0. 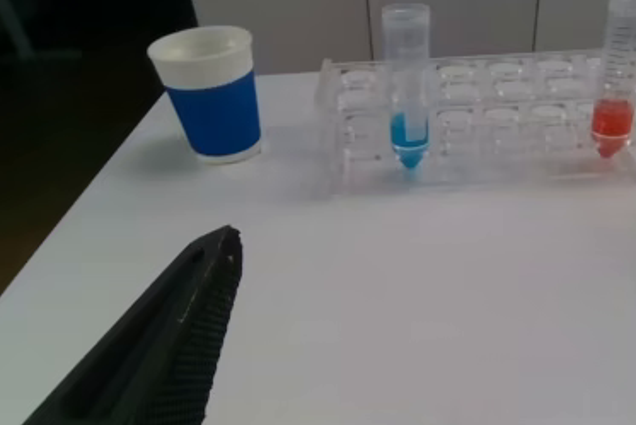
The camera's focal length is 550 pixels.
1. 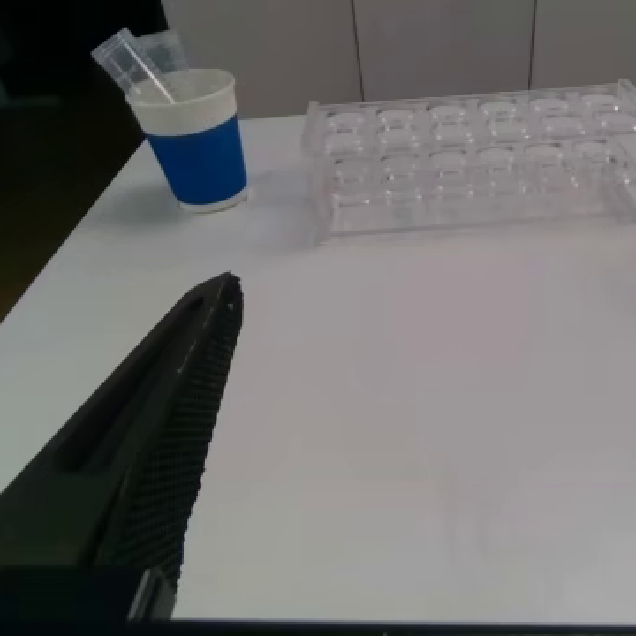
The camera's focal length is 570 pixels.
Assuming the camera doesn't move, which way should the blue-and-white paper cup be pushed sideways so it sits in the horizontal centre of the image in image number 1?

Right.

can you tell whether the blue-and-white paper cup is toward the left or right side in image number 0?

Left.

